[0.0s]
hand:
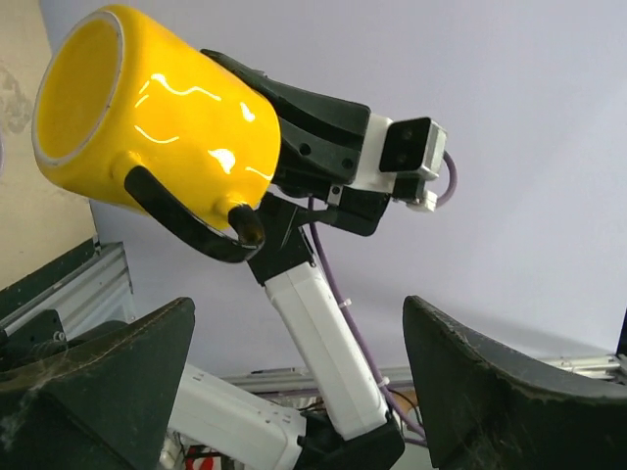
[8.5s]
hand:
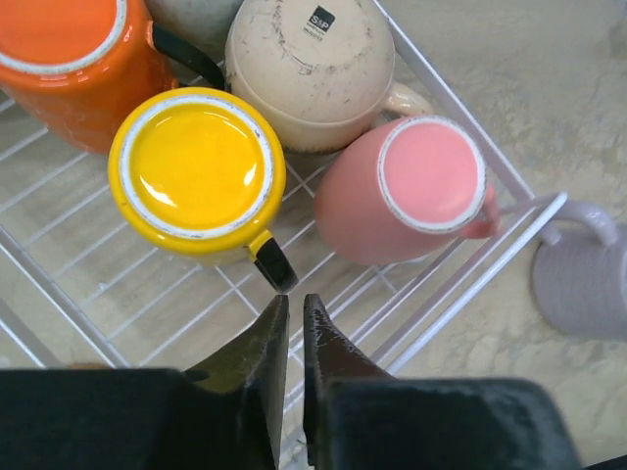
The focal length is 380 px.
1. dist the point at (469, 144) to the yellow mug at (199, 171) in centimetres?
13.0
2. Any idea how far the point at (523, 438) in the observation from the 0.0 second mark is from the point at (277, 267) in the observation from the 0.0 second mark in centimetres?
30.9
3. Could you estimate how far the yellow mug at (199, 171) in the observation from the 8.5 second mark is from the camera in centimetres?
17.9
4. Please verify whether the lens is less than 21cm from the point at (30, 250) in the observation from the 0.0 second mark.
nope
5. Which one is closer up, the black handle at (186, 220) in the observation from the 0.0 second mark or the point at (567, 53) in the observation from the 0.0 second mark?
black handle at (186, 220) in the observation from the 0.0 second mark
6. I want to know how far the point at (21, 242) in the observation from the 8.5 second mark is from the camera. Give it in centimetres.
27.6
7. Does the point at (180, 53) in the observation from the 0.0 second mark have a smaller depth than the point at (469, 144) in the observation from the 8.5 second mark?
yep
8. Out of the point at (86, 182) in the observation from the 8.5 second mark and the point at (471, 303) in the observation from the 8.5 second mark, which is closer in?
point at (86, 182) in the observation from the 8.5 second mark
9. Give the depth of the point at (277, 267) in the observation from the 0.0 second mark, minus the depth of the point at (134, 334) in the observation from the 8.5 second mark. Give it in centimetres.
7.9
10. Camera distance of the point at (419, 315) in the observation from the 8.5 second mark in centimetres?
21.8
